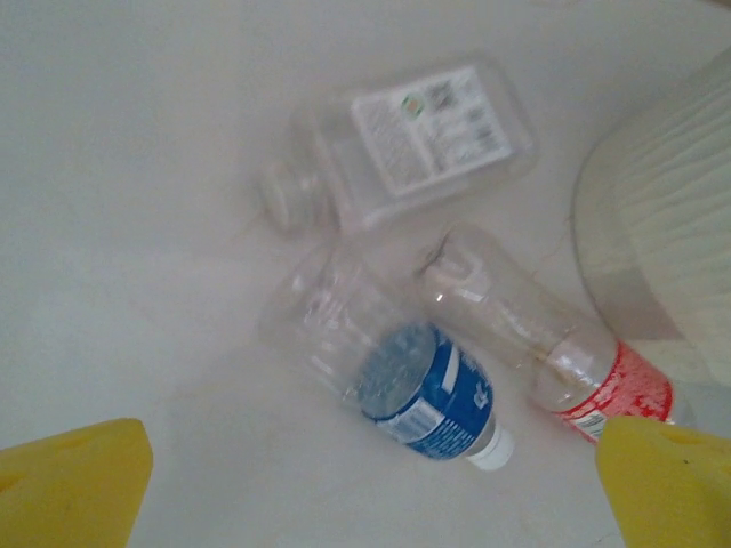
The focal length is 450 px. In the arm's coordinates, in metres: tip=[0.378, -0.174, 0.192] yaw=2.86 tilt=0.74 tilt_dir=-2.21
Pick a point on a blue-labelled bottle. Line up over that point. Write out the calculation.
Blue-labelled bottle: at (423, 393)
Spot straight below the gripper: (280, 404)
Error right in the picture ≈ 0.060 m
Error up in the picture ≈ 0.006 m
Picture right, in the arm's axes = (cos(yaw), sin(yaw)) = (cos(2.86), sin(2.86)) = (-0.961, 0.278)
Picture up, in the arm's axes = (-sin(yaw), cos(yaw)) = (-0.278, -0.961)
Move = error right × picture right + error up × picture up = 0.060 × (-0.961, 0.278) + 0.006 × (-0.278, -0.961) = (-0.059, 0.011) m
Goal = tip + move = (0.378, -0.174) + (-0.059, 0.011) = (0.319, -0.163) m
Length of the move = √((-0.059)² + 0.011²) = 0.060 m
Lined up already (within 0.02 m)? 0.060 ≥ 0.02, so no
